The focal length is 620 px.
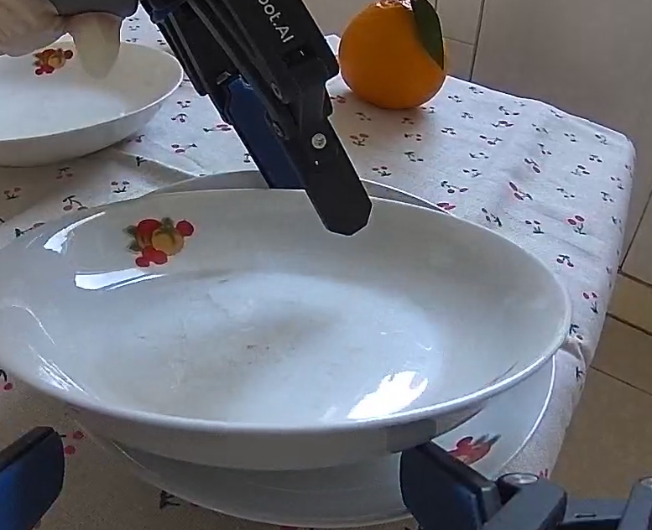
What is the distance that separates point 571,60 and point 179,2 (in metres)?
0.959

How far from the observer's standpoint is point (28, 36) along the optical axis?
186 mm

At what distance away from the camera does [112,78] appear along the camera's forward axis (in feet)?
1.404

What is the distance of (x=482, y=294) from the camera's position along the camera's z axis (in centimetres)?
17.6

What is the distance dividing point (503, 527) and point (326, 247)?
138mm

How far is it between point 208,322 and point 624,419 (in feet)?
3.259

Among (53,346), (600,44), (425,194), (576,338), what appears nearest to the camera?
(53,346)

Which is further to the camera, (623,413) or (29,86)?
(623,413)

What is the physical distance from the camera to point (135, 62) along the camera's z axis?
0.421 metres

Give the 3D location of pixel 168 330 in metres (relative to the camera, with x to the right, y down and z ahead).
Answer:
(-0.045, 0.019, 0.175)

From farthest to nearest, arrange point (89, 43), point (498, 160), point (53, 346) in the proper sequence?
point (498, 160)
point (89, 43)
point (53, 346)

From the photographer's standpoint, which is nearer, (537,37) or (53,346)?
(53,346)

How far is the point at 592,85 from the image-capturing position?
988mm

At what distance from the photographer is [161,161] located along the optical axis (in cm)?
35.2

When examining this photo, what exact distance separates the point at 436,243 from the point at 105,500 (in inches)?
5.21

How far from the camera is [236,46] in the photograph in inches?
7.36

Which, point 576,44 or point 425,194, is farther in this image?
point 576,44

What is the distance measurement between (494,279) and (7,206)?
254mm

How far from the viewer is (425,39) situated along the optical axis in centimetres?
40.5

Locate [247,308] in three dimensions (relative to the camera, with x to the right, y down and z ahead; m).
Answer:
(-0.024, 0.013, 0.186)

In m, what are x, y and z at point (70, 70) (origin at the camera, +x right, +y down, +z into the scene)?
(-0.189, -0.151, 0.431)

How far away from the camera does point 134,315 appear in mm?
177

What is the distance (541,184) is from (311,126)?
250mm
